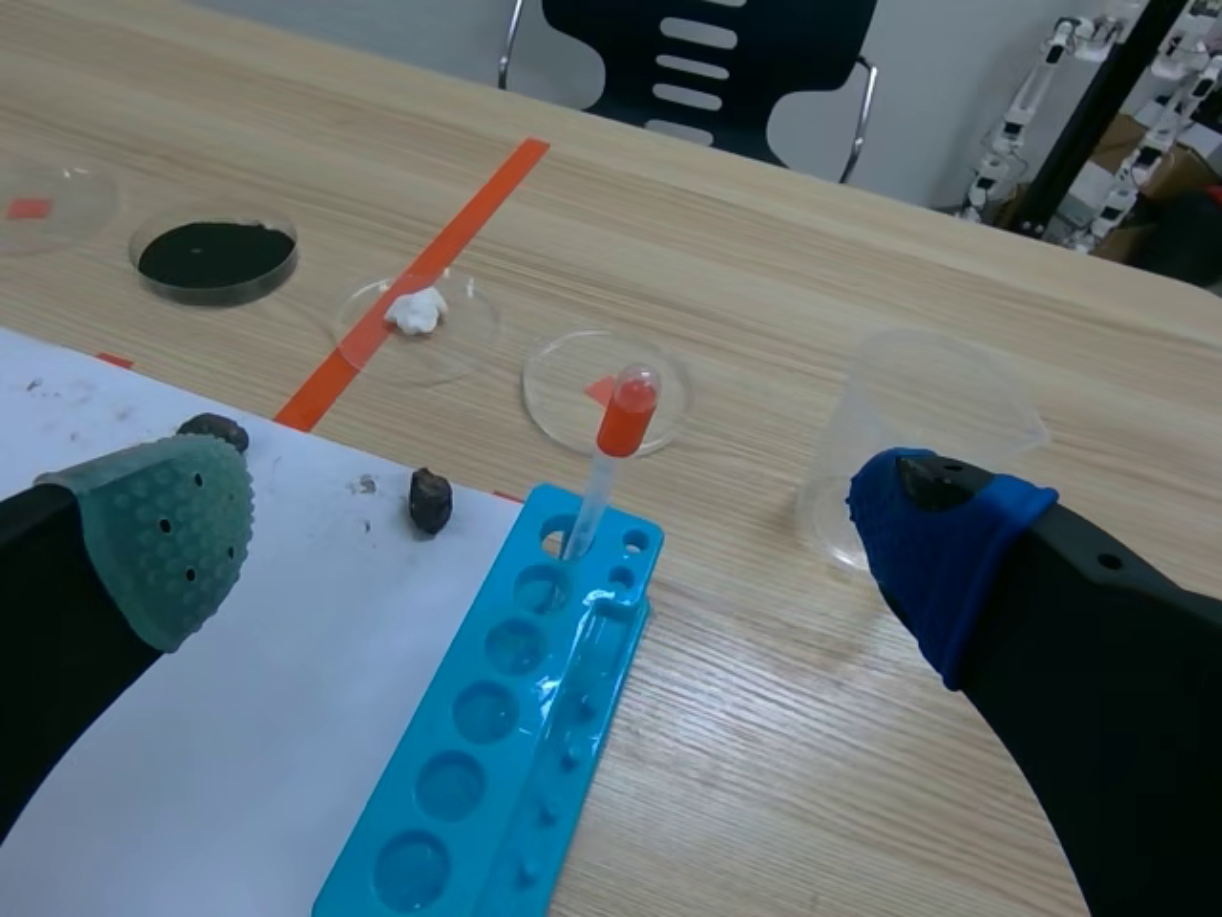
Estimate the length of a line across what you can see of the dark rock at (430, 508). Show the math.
Real size ~ 2.7 cm
Edge pixels: (430, 472), (430, 533)
Size in the image = 533 - 472 = 61 px
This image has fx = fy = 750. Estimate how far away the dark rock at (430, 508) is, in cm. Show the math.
Depth = focal length * real size / size in the image = 750 * 2.7 / 61 = 33.2 cm
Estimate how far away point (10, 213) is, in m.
0.434
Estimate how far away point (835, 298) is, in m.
0.488
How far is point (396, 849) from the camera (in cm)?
19.3
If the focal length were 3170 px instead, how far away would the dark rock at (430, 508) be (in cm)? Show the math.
Depth = focal length * real size / size in the image = 3170 * 2.7 / 61 = 140.3 cm
